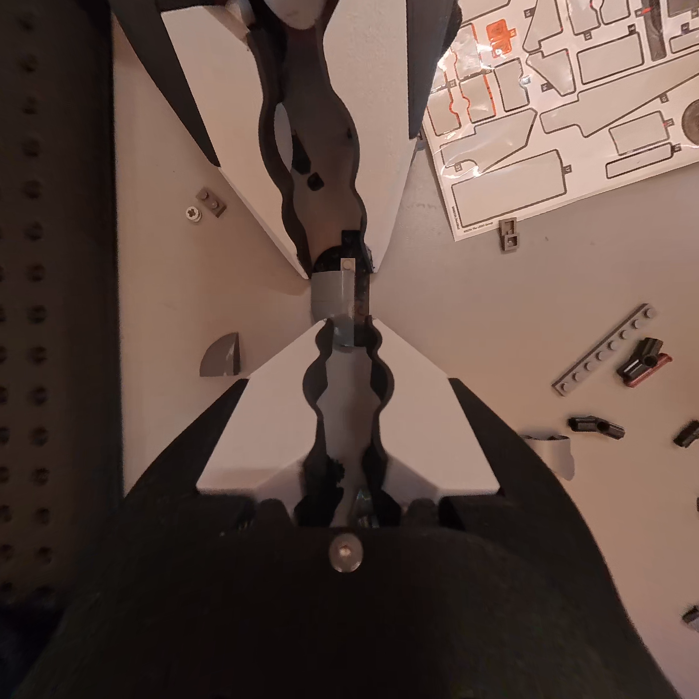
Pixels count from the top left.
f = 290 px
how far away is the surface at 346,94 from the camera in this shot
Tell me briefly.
It's roughly 9.6 cm from the lens.
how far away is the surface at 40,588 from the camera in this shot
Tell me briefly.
It's roughly 15.9 cm from the lens.
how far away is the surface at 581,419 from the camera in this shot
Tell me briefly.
It's roughly 15.4 cm from the lens.
